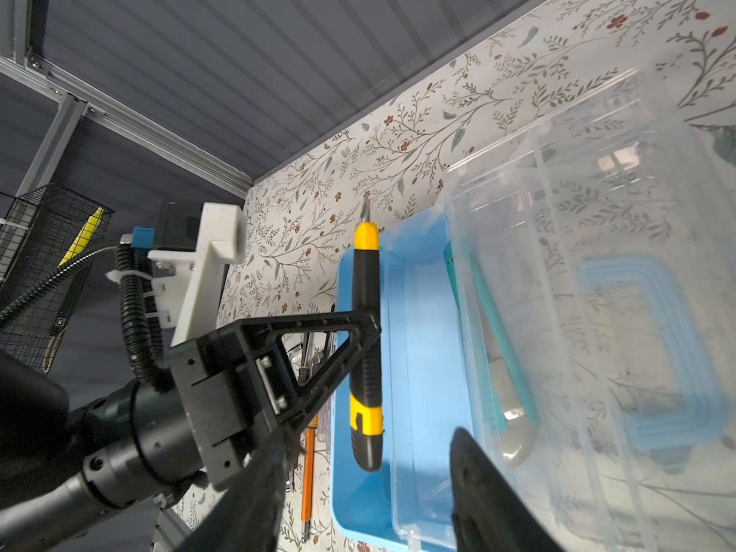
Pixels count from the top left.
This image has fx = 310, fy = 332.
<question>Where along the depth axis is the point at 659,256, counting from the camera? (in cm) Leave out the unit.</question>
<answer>23.7</answer>
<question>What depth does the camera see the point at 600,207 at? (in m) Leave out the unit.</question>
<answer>0.272</answer>
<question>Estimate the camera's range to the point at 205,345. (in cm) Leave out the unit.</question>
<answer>15.6</answer>
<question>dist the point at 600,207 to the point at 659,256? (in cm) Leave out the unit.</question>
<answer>5.9</answer>
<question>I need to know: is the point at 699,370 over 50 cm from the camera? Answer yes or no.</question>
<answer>No.</answer>
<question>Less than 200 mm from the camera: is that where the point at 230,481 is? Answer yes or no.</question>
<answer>Yes.</answer>
